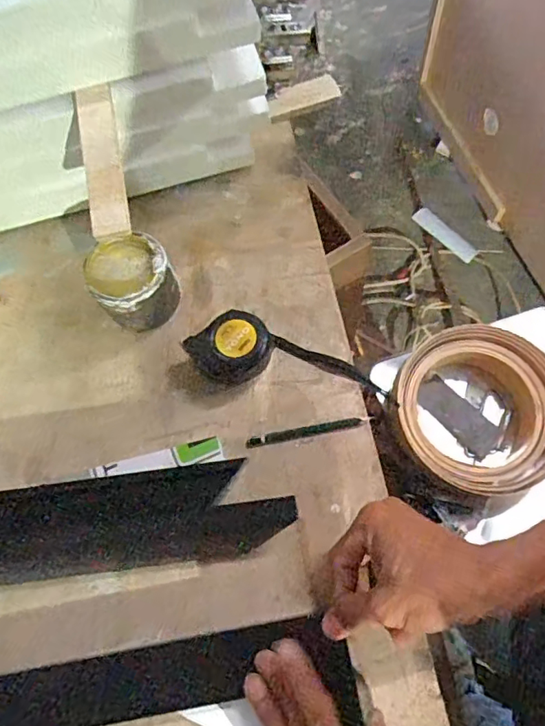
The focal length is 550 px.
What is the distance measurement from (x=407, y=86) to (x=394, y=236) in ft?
1.728

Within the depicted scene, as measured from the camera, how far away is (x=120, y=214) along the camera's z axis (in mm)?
405

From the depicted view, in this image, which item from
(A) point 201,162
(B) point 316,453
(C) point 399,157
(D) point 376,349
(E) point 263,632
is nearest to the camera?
(E) point 263,632

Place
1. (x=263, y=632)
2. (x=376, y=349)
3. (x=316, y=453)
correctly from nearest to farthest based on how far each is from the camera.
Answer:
(x=263, y=632)
(x=316, y=453)
(x=376, y=349)

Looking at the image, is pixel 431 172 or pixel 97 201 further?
pixel 431 172

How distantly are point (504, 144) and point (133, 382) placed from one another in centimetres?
118.9

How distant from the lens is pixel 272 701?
376 mm

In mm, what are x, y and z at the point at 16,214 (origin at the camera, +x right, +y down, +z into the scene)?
(-251, -147, 537)

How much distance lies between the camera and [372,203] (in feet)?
4.930

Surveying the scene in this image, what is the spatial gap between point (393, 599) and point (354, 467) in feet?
0.422

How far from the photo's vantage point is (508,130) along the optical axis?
1.259 m

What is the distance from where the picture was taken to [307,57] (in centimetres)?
164.4

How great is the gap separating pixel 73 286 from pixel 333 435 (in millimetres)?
290

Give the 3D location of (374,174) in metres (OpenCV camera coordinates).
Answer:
(0.286, -0.529, 1.530)

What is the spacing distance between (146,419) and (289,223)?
0.774 feet

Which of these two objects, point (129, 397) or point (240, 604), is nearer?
point (240, 604)

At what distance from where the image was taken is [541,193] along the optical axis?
126.4 cm

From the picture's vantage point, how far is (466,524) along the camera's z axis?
563mm

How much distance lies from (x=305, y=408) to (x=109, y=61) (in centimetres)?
32.1

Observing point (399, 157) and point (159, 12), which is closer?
point (159, 12)

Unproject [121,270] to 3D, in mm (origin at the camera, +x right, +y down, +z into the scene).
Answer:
(-131, -81, 475)

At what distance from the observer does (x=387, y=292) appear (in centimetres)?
138.6

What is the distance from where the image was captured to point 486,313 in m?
1.345
